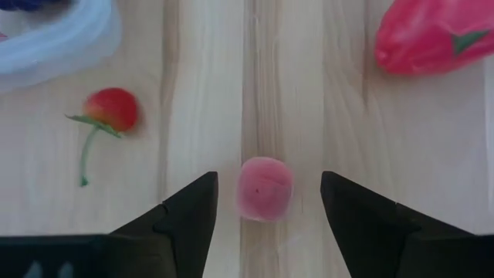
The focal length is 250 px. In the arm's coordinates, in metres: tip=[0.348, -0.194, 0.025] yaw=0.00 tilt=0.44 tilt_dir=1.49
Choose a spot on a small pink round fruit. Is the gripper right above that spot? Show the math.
Small pink round fruit: pixel (265, 191)
Going straight down, the gripper lands at: (270, 183)
Offset right in the image ≈ -0.002 m
Offset up in the image ≈ -0.004 m
Image right, in the arm's axes = (cos(yaw), sin(yaw)) = (cos(0.00), sin(0.00)) = (1.000, 0.000)
Image up, in the arm's axes = (-sin(yaw), cos(yaw)) = (0.000, 1.000)
Move = offset right × image right + offset up × image up = -0.002 × (1.000, 0.000) + (-0.004) × (0.000, 1.000) = (-0.002, -0.004) m
New position = tip + move = (0.348, -0.194) + (-0.002, -0.004) = (0.346, -0.198) m
Distance to move = √((-0.002)² + (-0.004)²) = 0.004 m
Lined up (within 0.02 m)? 0.004 < 0.02, so yes
